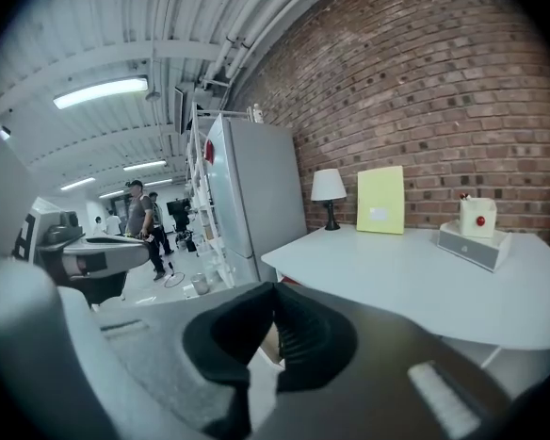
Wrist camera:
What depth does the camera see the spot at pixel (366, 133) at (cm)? It's roughly 61.3 cm from the lens.
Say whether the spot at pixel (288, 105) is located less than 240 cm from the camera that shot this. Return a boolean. True
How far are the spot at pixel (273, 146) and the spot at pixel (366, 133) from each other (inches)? That's roughly 22.6 in.
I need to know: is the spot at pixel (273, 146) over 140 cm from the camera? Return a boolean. False
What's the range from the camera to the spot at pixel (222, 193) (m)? Depth: 0.855 m.
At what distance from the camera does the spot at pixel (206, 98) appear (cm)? Looks like 149.5 cm.
